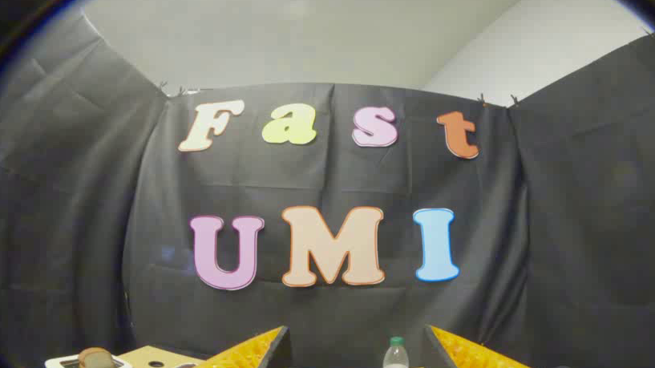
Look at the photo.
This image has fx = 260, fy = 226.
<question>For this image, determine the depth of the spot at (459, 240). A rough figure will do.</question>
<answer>Approximately 90 centimeters</answer>
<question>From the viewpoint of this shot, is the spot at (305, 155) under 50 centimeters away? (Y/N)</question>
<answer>N</answer>
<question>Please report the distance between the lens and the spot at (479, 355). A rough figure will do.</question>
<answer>Approximately 8 centimeters</answer>
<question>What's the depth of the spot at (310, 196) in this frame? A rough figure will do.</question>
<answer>Approximately 98 centimeters</answer>
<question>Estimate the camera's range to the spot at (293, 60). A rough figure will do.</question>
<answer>Approximately 222 centimeters</answer>
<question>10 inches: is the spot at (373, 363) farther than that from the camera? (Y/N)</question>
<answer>Y</answer>
